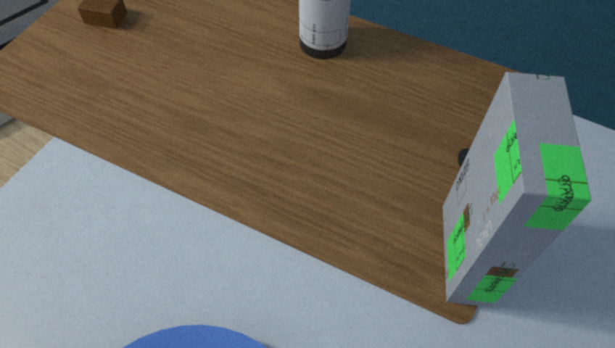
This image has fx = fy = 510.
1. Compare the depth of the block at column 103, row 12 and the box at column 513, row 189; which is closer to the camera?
The box.
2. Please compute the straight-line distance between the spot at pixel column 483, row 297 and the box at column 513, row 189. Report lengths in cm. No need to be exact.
~15 centimeters.
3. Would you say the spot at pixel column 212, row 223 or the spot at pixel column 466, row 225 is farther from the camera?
The spot at pixel column 212, row 223.
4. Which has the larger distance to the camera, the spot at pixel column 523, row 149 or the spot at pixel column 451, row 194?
The spot at pixel column 451, row 194.
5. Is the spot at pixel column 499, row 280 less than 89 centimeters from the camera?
Yep.
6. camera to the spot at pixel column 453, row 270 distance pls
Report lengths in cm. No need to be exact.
~43 centimeters.
